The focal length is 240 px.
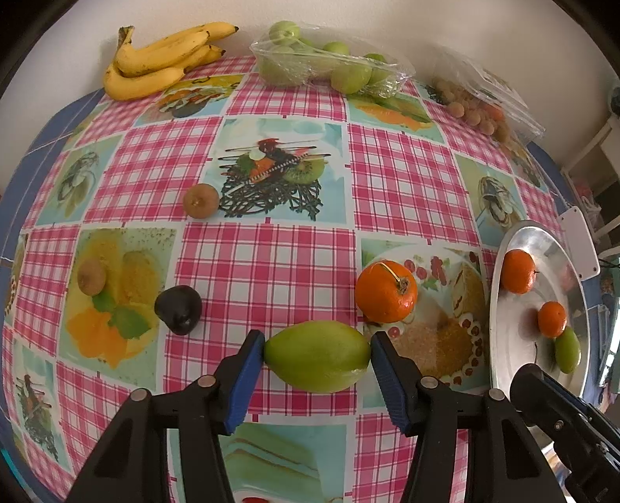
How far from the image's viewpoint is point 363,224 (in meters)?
0.170

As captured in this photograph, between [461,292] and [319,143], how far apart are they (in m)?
0.172

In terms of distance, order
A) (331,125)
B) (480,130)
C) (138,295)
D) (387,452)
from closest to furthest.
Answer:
(387,452) < (138,295) < (331,125) < (480,130)

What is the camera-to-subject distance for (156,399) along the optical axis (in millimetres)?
62

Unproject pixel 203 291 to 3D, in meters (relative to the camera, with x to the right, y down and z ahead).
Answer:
(-0.068, 0.024, 0.141)

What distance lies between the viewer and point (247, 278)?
0.482 feet

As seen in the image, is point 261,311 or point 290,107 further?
point 290,107

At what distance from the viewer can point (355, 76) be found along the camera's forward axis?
21.1 cm

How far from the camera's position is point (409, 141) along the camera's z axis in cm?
21.6

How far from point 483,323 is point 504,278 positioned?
44 mm

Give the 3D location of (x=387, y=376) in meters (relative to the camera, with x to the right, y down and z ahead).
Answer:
(0.031, 0.050, 0.084)

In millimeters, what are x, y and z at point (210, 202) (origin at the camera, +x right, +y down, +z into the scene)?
(-65, -33, 147)

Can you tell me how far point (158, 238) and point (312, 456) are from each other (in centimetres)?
17.9

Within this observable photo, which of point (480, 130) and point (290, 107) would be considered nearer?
point (290, 107)

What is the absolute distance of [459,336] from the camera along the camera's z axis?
0.475 feet

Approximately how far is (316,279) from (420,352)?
0.086m

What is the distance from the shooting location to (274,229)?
0.530 feet

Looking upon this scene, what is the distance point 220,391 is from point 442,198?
0.719ft

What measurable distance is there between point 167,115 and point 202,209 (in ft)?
0.550

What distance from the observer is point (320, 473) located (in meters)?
0.100

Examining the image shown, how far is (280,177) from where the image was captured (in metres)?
0.181

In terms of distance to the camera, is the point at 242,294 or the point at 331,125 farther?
the point at 331,125

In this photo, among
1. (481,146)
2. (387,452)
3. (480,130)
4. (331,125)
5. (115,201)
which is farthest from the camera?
(480,130)
